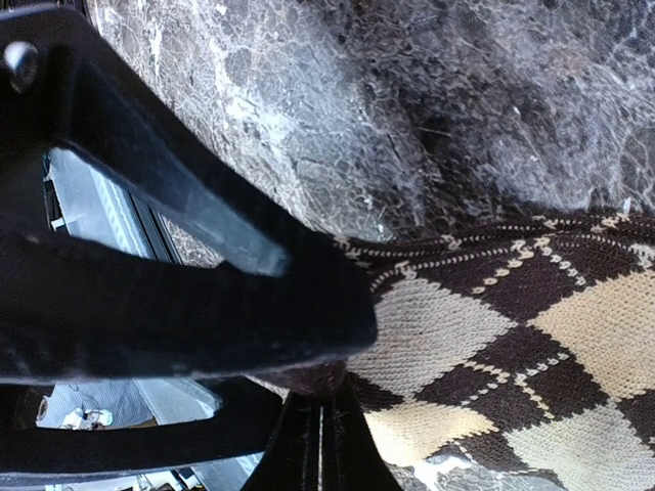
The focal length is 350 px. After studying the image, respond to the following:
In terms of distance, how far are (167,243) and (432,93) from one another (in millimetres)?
201

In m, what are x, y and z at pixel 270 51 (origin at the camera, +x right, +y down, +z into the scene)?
(-0.017, -0.069, 0.111)

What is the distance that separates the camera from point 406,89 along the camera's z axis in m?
0.085

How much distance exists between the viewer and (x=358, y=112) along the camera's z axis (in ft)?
0.319

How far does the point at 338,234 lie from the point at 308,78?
0.176 feet

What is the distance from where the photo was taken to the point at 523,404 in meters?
0.081

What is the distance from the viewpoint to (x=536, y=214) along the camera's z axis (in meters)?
0.073

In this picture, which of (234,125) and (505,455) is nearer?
(505,455)

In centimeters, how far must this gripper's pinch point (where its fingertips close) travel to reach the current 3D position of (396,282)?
2.8

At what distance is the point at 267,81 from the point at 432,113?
6.4 cm

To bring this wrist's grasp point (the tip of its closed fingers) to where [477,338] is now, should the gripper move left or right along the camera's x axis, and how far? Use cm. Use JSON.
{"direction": "right", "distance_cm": 4.0}

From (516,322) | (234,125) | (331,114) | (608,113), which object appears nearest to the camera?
(608,113)

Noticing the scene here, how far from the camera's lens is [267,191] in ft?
0.447

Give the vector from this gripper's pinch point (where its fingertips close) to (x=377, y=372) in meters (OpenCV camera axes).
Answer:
(0.015, 0.005, 0.010)

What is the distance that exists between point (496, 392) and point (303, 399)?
0.060 meters

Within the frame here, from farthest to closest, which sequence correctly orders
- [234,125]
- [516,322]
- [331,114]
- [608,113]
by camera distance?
[234,125], [331,114], [516,322], [608,113]

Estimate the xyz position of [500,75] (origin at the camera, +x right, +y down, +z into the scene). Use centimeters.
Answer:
(4.3, -4.0, 6.8)

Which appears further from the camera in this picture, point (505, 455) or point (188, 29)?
point (188, 29)

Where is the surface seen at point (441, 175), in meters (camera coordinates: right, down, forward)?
(0.033, -0.019, 0.087)

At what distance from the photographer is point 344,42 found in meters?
0.092

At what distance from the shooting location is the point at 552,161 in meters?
0.067

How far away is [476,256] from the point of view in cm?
7.6

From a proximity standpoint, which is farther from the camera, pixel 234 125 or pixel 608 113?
pixel 234 125

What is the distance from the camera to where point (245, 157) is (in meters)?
0.139

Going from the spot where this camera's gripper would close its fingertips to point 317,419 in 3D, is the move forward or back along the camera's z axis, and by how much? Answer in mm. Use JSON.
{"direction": "back", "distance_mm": 23}

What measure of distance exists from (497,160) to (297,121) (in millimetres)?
67

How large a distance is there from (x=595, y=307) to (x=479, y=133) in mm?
50
